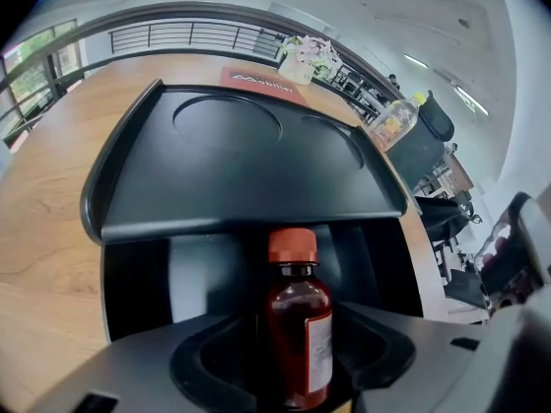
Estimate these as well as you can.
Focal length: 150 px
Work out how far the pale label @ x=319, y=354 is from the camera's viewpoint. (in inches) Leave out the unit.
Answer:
2.6
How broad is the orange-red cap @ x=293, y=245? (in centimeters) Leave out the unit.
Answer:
1.9
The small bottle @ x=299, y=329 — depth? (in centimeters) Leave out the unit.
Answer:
6.7
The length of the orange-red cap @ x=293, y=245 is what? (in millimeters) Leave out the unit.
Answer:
27
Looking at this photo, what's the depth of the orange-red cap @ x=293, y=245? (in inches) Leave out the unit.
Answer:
3.1
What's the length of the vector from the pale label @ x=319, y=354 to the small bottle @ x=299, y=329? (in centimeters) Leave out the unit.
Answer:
2.1
